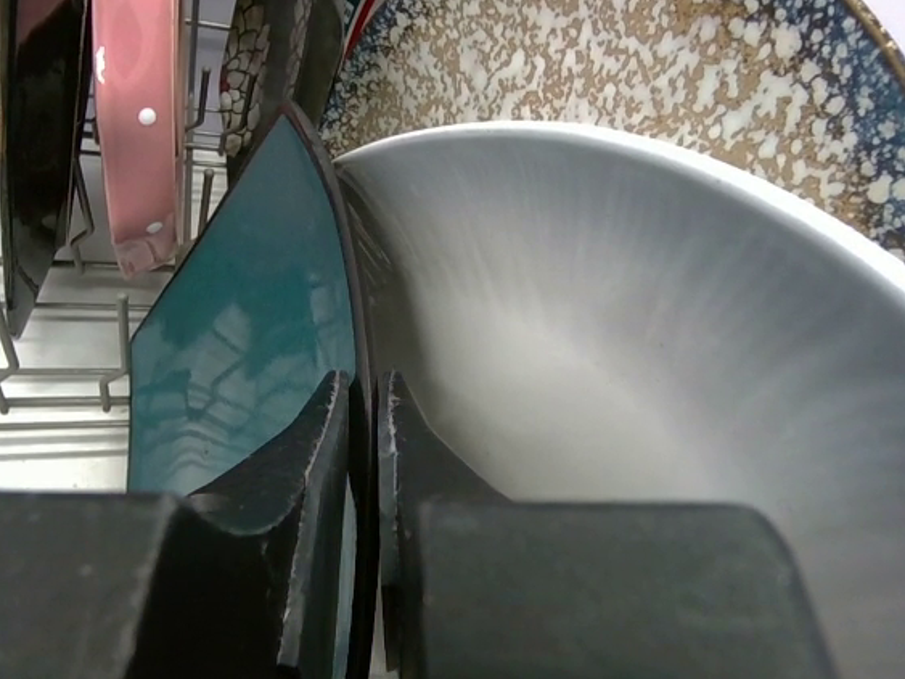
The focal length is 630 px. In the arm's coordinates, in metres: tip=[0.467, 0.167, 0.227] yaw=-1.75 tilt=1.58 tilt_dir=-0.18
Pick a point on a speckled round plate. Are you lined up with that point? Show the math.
Speckled round plate: pixel (703, 36)
Where the gripper would land if lowered straight down: (367, 388)
Gap right in the image ≈ 0.064 m
Gap up in the image ≈ 0.067 m
Image right, in the arm's axes = (cos(yaw), sin(yaw)) = (cos(-1.75), sin(-1.75)) = (-0.178, -0.984)
Image up, in the arm's axes = (-sin(yaw), cos(yaw)) = (0.984, -0.178)
Move = gap right · image right + gap up · image up = 0.064 · (-0.178, -0.984) + 0.067 · (0.984, -0.178) = (0.055, -0.075) m
New position = tip + move = (0.467, 0.167) + (0.055, -0.075) = (0.522, 0.092) m
Length of the move = √(0.055² + (-0.075)²) = 0.093 m
Lined up (within 0.02 m)? 0.093 ≥ 0.02, so no
